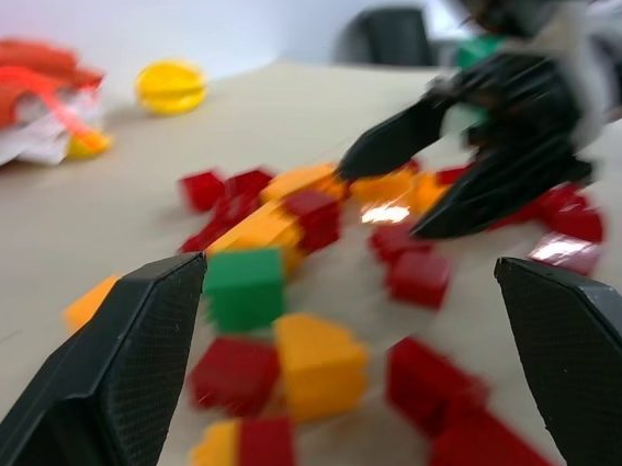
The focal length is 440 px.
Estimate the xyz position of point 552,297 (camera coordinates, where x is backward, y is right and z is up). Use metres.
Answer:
(-0.079, 0.045, -0.012)

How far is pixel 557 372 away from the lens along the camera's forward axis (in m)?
0.074

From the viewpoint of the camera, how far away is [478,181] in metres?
0.184

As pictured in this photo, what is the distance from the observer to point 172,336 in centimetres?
8.0

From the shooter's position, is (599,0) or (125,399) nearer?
(125,399)

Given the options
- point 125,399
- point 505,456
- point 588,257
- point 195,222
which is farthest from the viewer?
point 195,222

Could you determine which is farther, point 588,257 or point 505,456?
point 588,257

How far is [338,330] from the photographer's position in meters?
0.183

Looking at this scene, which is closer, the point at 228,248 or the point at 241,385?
the point at 241,385

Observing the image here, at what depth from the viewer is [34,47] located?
444 mm

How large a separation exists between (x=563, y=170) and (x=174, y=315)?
18.0 cm

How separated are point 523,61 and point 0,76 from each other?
0.452m

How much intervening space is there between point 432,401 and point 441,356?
18mm

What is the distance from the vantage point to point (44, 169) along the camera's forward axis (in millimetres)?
485

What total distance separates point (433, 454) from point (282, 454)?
0.178ft

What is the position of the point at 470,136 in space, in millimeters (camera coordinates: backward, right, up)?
(-220, 81, 50)

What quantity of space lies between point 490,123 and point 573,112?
0.035m

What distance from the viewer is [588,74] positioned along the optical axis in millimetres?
187

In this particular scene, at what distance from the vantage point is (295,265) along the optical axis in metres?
0.277

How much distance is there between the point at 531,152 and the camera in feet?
0.620

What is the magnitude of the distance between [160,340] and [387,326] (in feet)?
0.568

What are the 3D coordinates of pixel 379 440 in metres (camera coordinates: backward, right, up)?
(-0.172, 0.028, -0.084)

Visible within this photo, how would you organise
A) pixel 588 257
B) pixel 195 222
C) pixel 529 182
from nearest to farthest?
pixel 529 182, pixel 588 257, pixel 195 222
